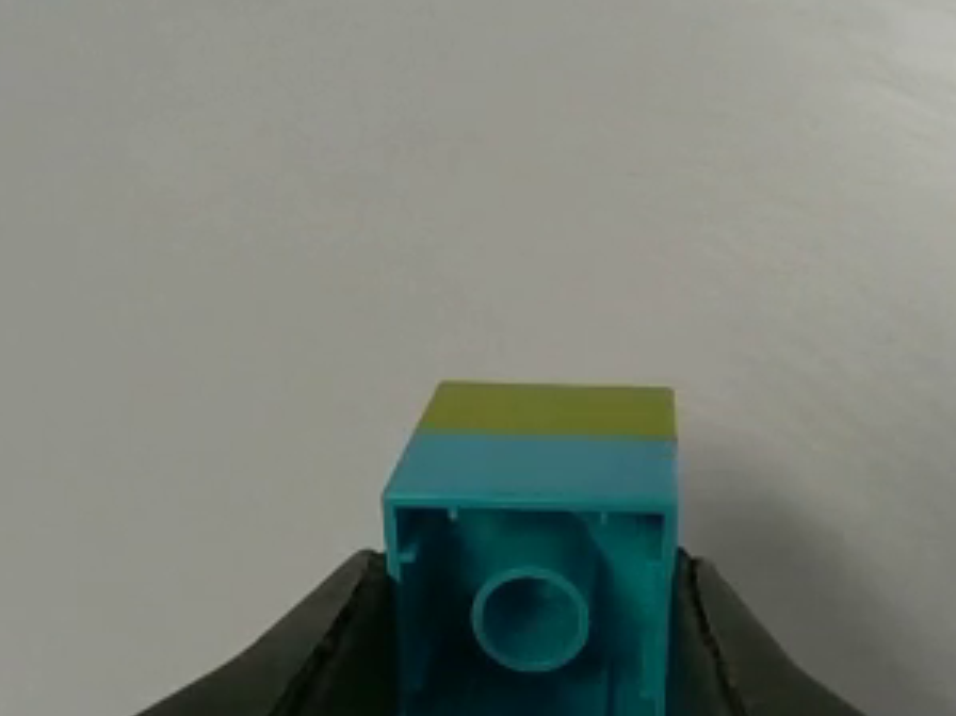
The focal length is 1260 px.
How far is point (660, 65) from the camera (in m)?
0.243
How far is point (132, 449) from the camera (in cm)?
30.1
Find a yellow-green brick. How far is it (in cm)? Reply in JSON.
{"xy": [465, 404], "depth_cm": 15.6}
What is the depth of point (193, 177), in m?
0.288
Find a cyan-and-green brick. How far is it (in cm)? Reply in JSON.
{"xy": [529, 500], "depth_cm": 13.1}
